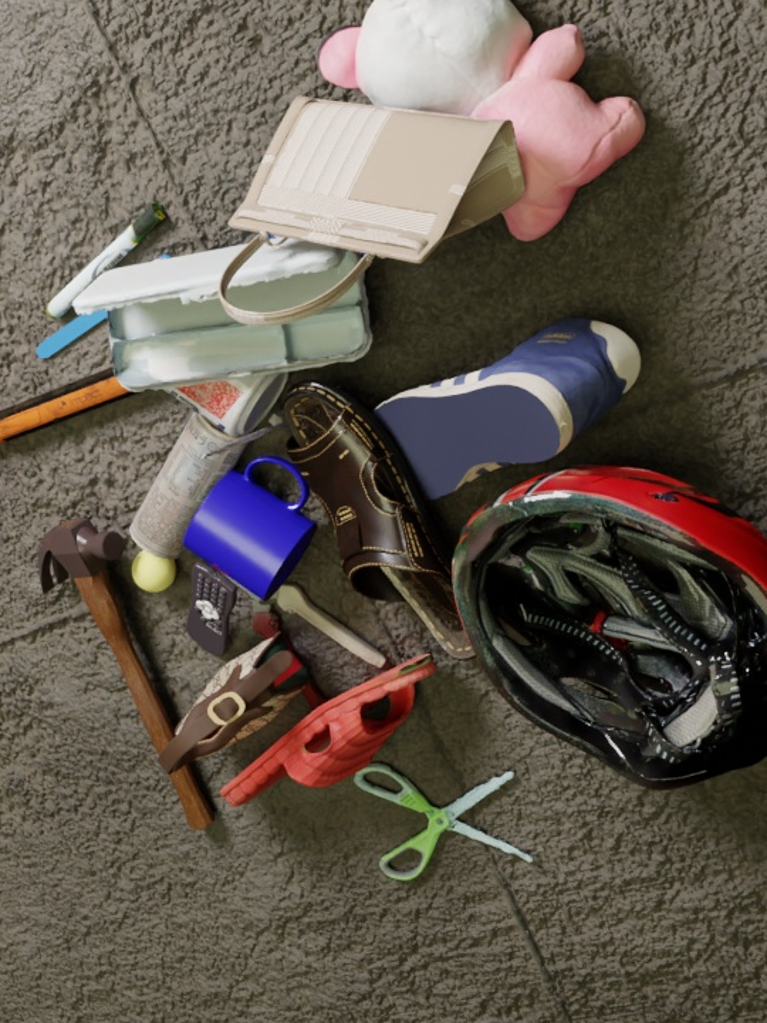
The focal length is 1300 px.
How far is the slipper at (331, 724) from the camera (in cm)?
112.5
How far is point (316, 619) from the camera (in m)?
1.14
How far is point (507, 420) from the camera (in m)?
0.94
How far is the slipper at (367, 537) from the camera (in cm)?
103.8
